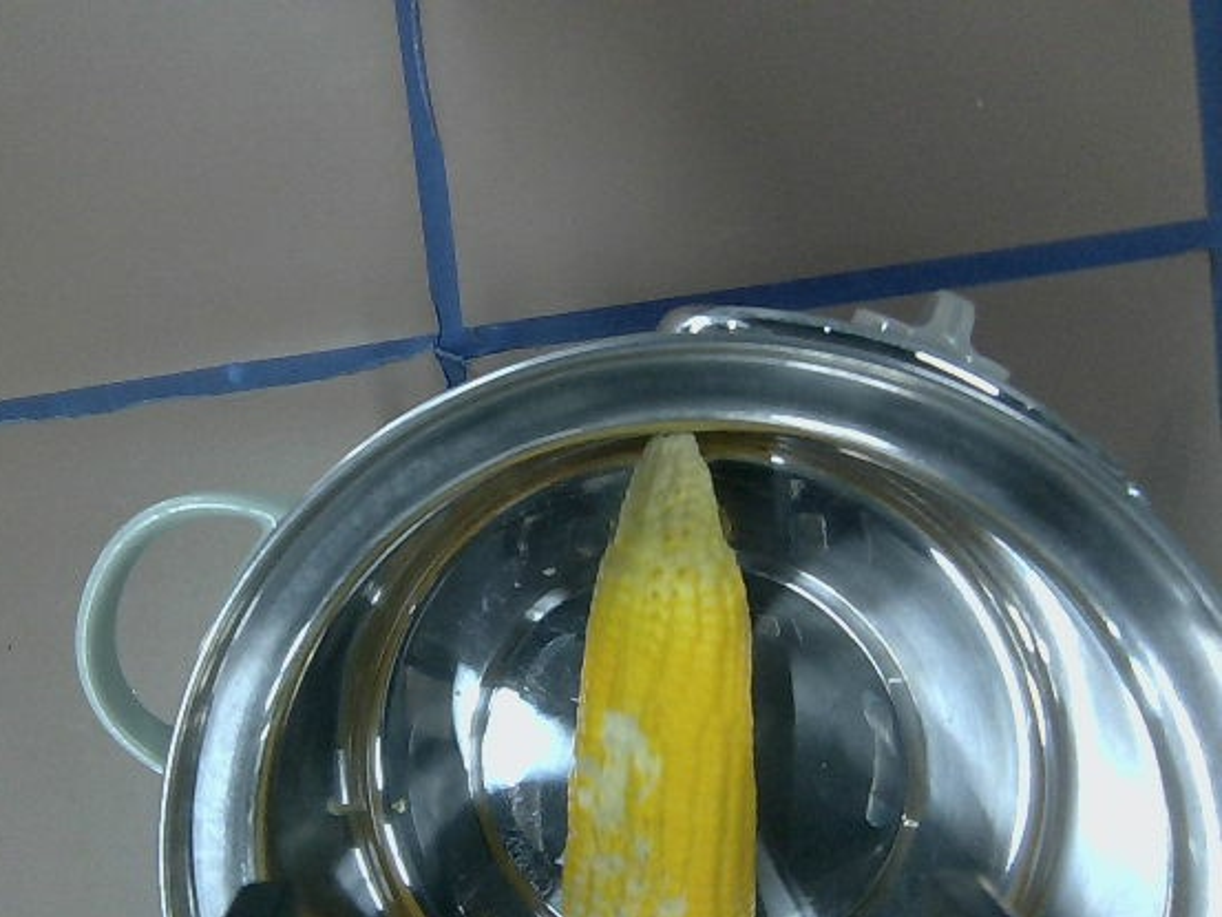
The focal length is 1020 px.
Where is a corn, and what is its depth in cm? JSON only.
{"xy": [659, 856], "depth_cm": 24.0}
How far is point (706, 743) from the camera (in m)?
0.24
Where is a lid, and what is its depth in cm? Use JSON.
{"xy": [988, 639], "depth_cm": 26.6}
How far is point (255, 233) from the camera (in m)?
0.35
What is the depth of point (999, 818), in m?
0.27
